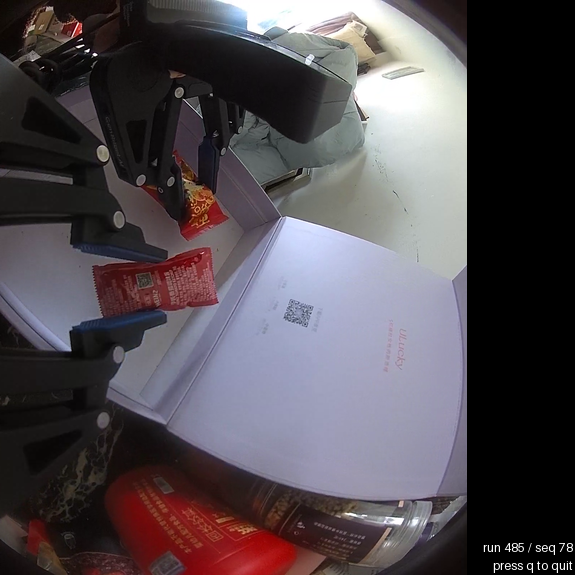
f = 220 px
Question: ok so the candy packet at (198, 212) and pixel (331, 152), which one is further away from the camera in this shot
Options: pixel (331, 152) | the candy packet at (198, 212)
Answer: pixel (331, 152)

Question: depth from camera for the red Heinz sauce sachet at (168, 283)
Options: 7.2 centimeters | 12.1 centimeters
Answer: 12.1 centimeters

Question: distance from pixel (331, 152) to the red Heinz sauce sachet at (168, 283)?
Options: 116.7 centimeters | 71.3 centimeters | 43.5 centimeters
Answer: 71.3 centimeters

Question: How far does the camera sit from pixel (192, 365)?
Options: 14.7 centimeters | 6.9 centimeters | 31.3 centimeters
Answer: 14.7 centimeters

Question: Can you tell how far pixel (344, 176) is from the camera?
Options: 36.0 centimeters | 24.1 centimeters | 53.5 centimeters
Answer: 53.5 centimeters

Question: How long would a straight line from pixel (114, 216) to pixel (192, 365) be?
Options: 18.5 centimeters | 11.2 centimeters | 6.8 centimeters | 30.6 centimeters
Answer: 11.2 centimeters

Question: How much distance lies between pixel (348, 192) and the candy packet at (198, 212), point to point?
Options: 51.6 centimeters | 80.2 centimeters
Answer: 51.6 centimeters

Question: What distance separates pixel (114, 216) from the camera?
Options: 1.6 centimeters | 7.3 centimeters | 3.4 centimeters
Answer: 7.3 centimeters

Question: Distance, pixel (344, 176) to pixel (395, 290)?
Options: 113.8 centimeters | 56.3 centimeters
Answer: 56.3 centimeters

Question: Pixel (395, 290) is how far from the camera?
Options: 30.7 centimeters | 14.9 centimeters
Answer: 14.9 centimeters

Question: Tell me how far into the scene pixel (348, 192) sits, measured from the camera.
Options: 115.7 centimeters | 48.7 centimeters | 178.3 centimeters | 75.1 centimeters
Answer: 48.7 centimeters

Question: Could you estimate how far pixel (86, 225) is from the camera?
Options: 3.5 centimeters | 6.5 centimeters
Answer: 6.5 centimeters

